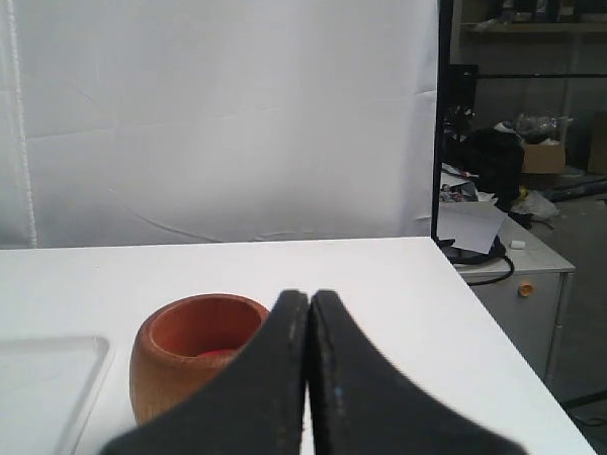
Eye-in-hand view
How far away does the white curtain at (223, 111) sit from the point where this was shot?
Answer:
approx. 75.6 centimetres
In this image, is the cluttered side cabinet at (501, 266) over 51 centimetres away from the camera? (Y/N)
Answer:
Y
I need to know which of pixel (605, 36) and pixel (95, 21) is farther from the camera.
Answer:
pixel (605, 36)
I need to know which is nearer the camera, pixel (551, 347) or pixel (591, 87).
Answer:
pixel (551, 347)
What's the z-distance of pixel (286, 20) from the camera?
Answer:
approx. 71.7 centimetres
